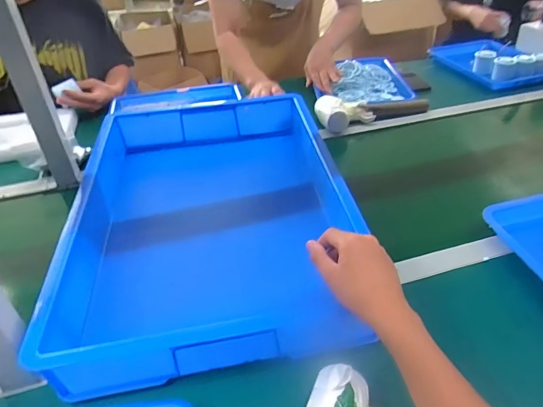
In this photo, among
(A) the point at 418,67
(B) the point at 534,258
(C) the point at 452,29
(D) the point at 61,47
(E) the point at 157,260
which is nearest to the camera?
(B) the point at 534,258

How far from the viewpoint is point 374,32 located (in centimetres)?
161.1

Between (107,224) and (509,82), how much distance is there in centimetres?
113.2

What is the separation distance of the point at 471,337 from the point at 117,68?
120.9cm

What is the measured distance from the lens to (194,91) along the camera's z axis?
1.19 metres

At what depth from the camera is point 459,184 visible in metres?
1.00

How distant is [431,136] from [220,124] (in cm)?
52.6

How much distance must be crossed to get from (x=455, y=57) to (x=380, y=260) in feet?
3.62

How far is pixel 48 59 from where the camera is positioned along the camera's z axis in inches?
45.77

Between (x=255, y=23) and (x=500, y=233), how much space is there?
3.402 feet

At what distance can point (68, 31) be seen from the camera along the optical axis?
1.16 meters

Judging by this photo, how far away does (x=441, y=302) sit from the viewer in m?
0.72

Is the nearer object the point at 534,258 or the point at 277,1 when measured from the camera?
the point at 534,258

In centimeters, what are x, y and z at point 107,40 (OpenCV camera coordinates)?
(-46.2, -46.2, 123.4)

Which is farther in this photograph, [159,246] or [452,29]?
[452,29]

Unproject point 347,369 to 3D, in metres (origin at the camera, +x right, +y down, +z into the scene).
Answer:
(0.080, 0.173, 0.435)

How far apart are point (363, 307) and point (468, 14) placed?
168.6 centimetres

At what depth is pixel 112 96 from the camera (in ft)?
3.79

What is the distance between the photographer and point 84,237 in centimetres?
64.8

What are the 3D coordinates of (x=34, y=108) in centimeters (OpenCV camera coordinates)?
(-41.8, -16.9, 78.3)

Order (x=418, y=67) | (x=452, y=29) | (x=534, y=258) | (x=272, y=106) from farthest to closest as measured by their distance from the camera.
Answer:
(x=452, y=29), (x=418, y=67), (x=272, y=106), (x=534, y=258)

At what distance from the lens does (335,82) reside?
113.9 cm

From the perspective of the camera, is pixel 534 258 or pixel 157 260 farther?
pixel 157 260
